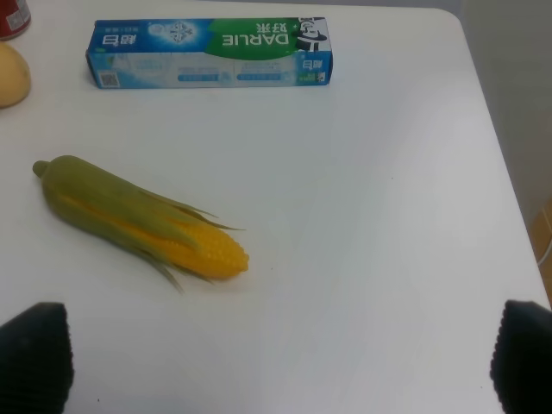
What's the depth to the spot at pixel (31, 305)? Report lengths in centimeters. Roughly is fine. Maybe 38 cm.
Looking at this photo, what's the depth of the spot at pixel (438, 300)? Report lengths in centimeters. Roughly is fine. 39 cm from the camera.
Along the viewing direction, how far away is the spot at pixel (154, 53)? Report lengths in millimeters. Approximately 494 mm.
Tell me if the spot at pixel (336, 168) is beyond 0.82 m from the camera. no
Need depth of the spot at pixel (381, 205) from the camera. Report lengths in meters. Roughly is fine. About 0.44 m.
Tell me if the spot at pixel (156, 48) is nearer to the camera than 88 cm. yes
